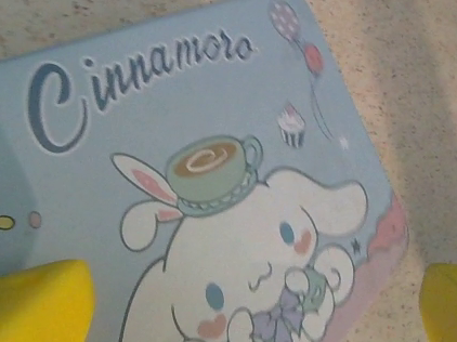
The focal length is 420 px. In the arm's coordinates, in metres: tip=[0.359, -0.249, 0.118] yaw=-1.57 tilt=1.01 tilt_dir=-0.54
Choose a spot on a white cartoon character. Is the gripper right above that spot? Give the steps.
White cartoon character: pixel (240, 280)
Spot straight below the gripper: (182, 282)
Gap right in the image: about 0.020 m
Gap up in the image: about 0.001 m
Image right, in the arm's axes = (cos(yaw), sin(yaw)) = (cos(-1.57), sin(-1.57)) = (0.001, -1.000)
Image up, in the arm's axes = (-sin(yaw), cos(yaw)) = (1.000, 0.001)
Move = gap right * image right + gap up * image up = 0.020 * (0.001, -1.000) + 0.001 * (1.000, 0.001) = (0.001, -0.020) m
New position = tip + move = (0.359, -0.249) + (0.001, -0.020) = (0.360, -0.269) m
Length of the move = sqrt(0.001^2 + (-0.020)^2) = 0.02002 m
Lined up (within 0.02 m)? 0.02002 >= 0.02, so no
